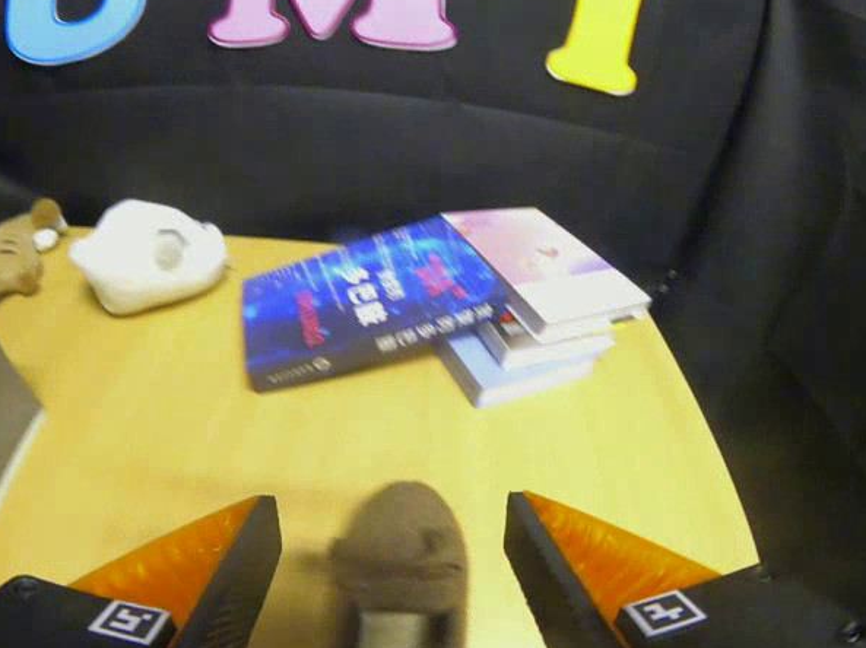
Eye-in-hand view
**At a constant speed, which of the brown fuzzy shoe or the blue book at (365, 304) would the camera reach sooner if heading straight for it?**
The brown fuzzy shoe.

**Suppose the blue book and the brown fuzzy shoe were aligned directly in front of the lens, one behind the other. Which would be hidden, the blue book or the brown fuzzy shoe?**
The blue book.

